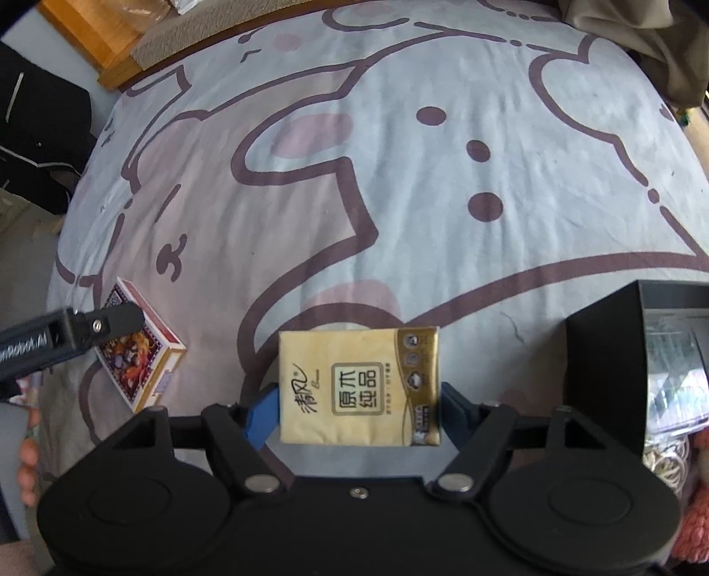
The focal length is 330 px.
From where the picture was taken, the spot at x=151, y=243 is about 21.9cm away.
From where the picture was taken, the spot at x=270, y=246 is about 19.2cm away.
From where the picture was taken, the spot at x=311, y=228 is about 19.0cm away.
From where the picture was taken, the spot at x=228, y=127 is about 23.2cm away.
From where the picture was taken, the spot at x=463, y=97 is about 19.5cm away.
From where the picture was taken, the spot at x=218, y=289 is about 19.4cm away.
